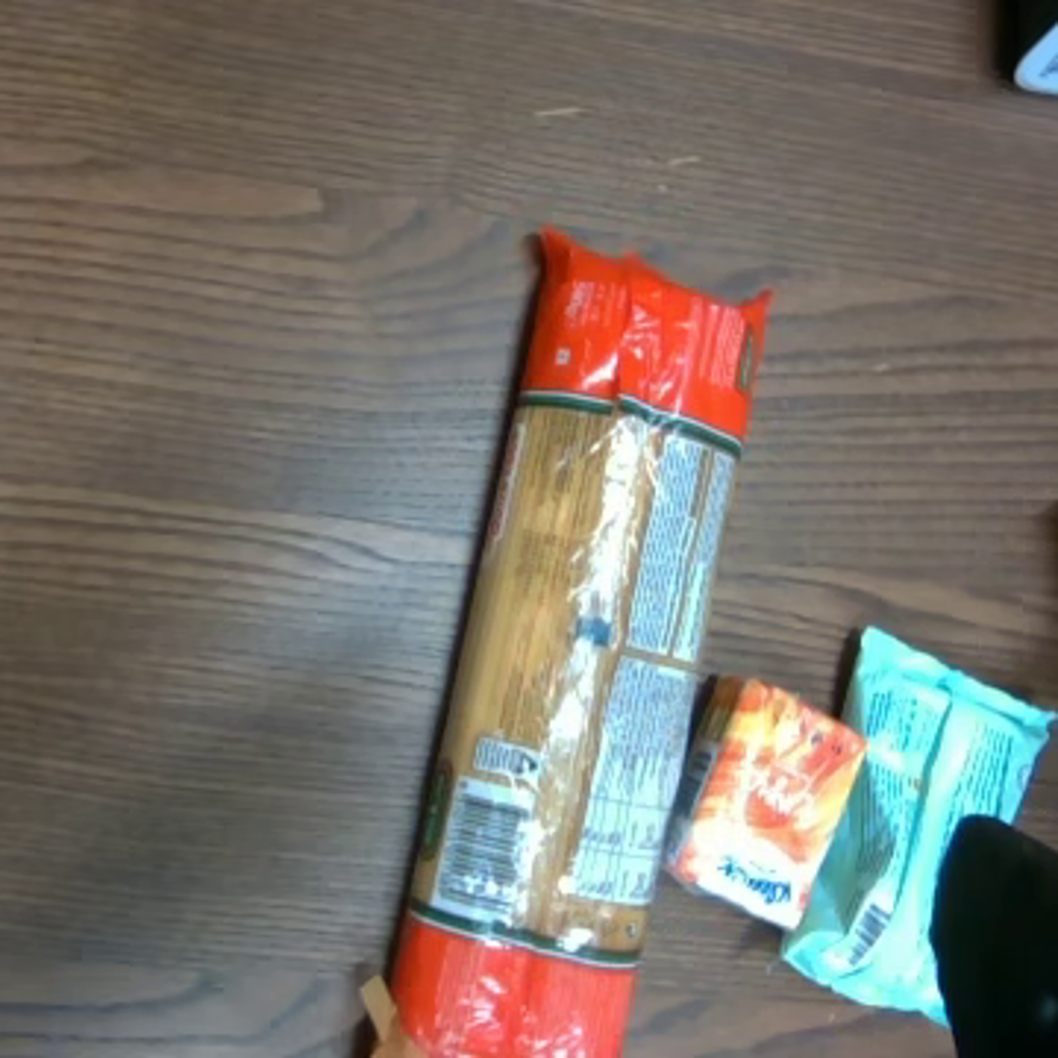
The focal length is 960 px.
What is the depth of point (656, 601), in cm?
32.5
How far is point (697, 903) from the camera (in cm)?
35.6
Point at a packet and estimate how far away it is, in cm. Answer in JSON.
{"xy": [956, 736], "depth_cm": 34.9}
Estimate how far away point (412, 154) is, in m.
0.37
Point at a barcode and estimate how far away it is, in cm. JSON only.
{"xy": [480, 871], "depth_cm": 31.5}
